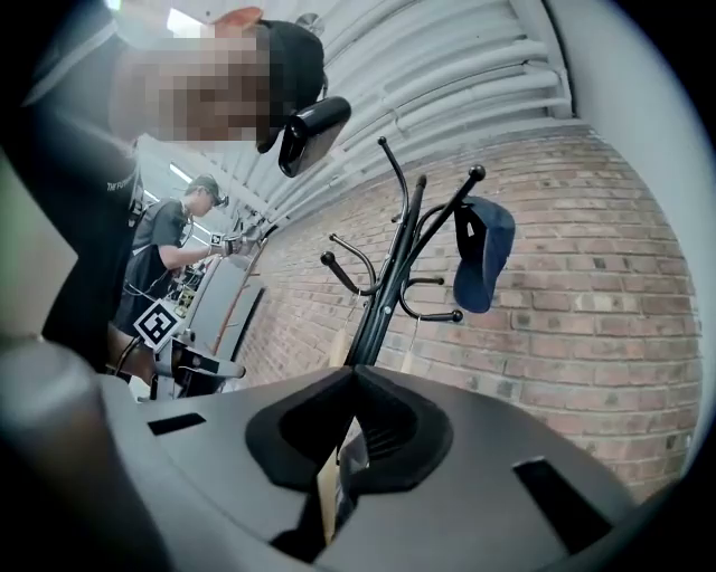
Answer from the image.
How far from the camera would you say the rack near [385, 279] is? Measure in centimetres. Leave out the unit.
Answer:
29.9
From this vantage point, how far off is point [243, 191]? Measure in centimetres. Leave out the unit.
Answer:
244.4
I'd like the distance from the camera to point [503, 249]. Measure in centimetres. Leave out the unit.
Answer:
26.1
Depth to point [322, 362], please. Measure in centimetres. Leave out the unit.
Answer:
71.3
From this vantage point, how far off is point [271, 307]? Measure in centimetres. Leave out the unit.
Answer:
137.5
